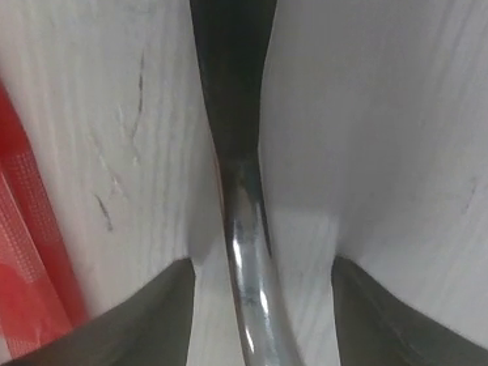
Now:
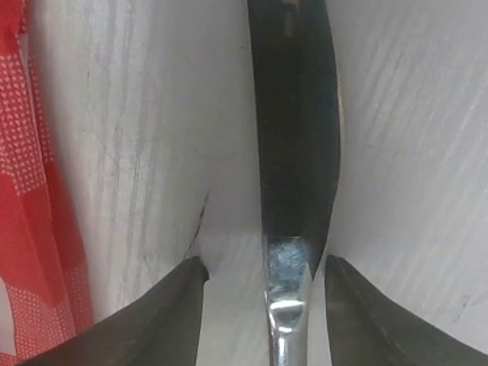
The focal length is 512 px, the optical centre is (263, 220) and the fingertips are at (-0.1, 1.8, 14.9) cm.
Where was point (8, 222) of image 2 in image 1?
out of view
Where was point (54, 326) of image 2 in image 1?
out of view
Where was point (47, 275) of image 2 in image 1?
out of view
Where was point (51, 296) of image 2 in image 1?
out of view
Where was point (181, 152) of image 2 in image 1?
[99, 1]
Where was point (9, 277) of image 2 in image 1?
out of view
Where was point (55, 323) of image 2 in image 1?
out of view
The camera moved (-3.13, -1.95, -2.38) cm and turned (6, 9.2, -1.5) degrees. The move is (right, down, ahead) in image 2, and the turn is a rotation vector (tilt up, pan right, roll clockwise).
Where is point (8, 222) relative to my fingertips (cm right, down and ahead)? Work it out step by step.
In image 1: out of view, so can't triangulate
Estimated depth ≈ 13.1 cm
Right of the camera = (x - centre x) × depth / focal length = (8 - 263) × 13.1 / 512 = -6.5 cm
Down from the camera = (y - centre y) × depth / focal length = (222 - 220) × 13.1 / 512 = 0.1 cm
Offset = (right, down, depth) - fingertips = (-6.5, 0.1, 13.1) - (-0.1, 1.8, 14.9) = (-6.4, -1.7, -1.8) cm
Is that point where the fingertips would close? no
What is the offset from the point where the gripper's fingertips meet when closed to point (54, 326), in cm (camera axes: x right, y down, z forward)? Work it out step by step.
In image 1: out of view, so can't triangulate
Estimated depth ≈ 14.0 cm
Right of the camera = (x - centre x) × depth / focal length = (54 - 263) × 14.0 / 512 = -5.7 cm
Down from the camera = (y - centre y) × depth / focal length = (326 - 220) × 14.0 / 512 = 2.9 cm
Offset = (right, down, depth) - fingertips = (-5.7, 2.9, 14.0) - (-0.1, 1.8, 14.9) = (-5.6, 1.1, -0.9) cm
Is that point where the fingertips would close? no
